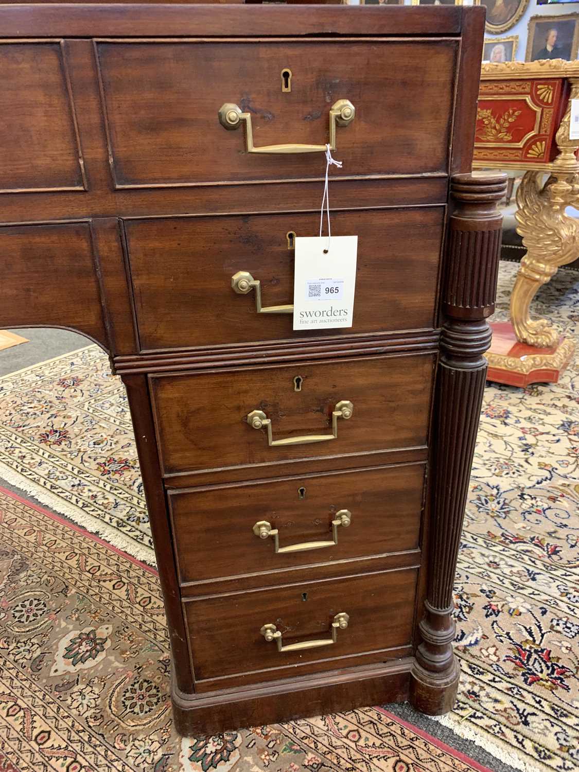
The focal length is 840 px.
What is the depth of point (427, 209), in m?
0.955
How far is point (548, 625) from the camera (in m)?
1.362
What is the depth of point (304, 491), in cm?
108.0
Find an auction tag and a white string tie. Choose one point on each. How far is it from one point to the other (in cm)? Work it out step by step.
Auction tag: pixel (324, 282), depth ≈ 95.9 cm
White string tie: pixel (327, 194), depth ≈ 92.4 cm
Gap in the image plane ≈ 9.1 cm
Depth gap = 95.9 − 92.4 = 3.5 cm
Straight-line distance = √(gap in the image plane² + depth gap²) = √(9.1² + 3.5²) = 9.7 cm
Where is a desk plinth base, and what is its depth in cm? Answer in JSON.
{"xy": [303, 699], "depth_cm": 120.2}
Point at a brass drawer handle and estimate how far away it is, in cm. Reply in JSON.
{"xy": [336, 119], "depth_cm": 88.9}
